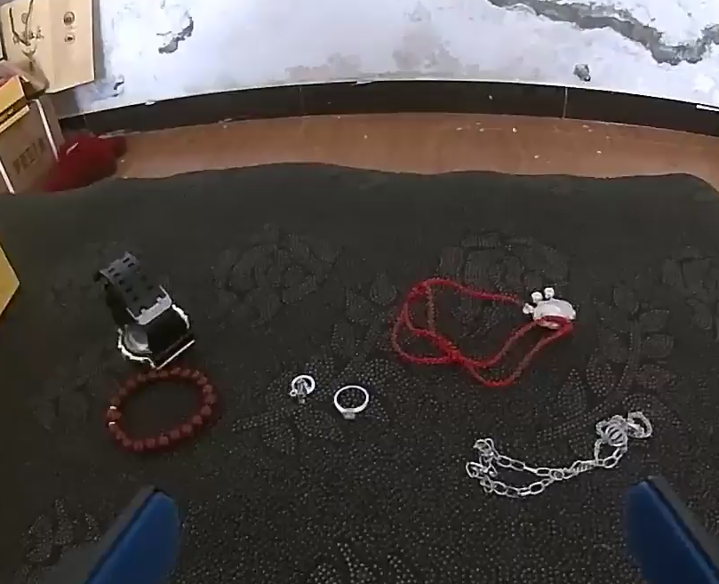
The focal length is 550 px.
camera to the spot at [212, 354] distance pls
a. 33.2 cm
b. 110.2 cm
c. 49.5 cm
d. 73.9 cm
a. 33.2 cm
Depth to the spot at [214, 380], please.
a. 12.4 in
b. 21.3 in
a. 12.4 in
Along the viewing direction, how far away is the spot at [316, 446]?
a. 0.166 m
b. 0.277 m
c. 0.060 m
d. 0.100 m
b. 0.277 m
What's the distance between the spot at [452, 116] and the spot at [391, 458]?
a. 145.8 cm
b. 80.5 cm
a. 145.8 cm
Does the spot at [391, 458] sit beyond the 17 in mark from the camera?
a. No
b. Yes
a. No
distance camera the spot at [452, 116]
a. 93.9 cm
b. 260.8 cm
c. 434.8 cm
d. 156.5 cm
d. 156.5 cm
